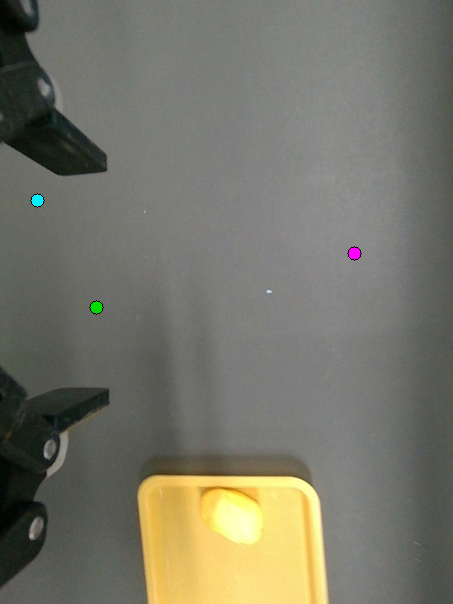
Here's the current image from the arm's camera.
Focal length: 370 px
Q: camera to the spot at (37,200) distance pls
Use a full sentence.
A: From where the picture was taken, the spot at (37,200) is about 580 mm away.
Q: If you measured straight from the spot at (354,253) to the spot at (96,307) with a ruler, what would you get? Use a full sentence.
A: The direct distance between the spot at (354,253) and the spot at (96,307) works out to 391 mm.
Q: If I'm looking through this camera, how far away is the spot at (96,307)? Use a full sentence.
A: The range from the camera to the spot at (96,307) is 570 mm.
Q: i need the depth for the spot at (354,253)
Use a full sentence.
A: Seen from the camera, the spot at (354,253) lies at a depth of 499 mm.
